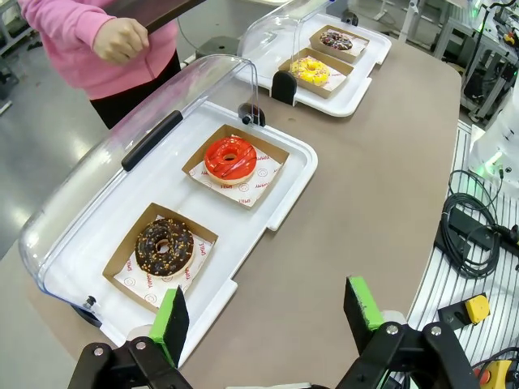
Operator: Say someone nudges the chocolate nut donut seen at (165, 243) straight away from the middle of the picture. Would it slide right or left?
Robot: Left
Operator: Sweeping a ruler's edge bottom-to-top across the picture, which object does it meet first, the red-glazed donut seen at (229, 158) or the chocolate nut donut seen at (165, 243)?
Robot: The chocolate nut donut
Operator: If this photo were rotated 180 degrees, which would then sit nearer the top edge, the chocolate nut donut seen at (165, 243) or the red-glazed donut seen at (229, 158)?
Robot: The chocolate nut donut
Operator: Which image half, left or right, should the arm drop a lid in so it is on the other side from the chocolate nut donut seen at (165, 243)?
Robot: Right
